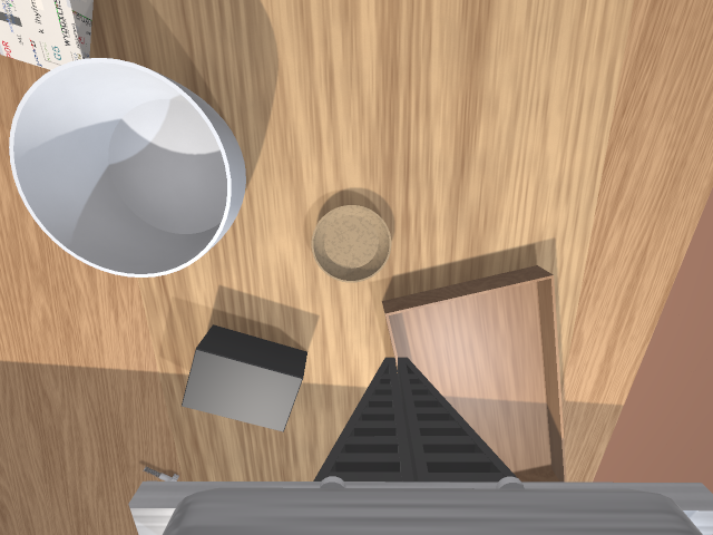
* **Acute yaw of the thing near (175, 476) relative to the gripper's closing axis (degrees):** 36
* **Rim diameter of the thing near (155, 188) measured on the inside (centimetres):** 11.5
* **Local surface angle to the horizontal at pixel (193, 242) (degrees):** 78
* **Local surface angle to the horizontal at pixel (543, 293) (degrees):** 88
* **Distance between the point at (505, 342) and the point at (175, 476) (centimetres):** 34.3
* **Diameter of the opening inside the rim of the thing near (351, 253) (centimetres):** 5.9
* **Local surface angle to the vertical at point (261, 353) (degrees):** 0
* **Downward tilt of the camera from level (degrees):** 72
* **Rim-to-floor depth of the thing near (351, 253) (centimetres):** 0.9
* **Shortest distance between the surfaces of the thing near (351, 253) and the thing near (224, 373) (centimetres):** 7.7
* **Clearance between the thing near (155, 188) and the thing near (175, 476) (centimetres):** 23.0
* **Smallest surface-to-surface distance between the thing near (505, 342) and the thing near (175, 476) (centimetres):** 23.4
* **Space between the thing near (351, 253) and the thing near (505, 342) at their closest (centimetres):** 2.8
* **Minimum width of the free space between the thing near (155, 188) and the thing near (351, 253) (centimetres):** 5.5
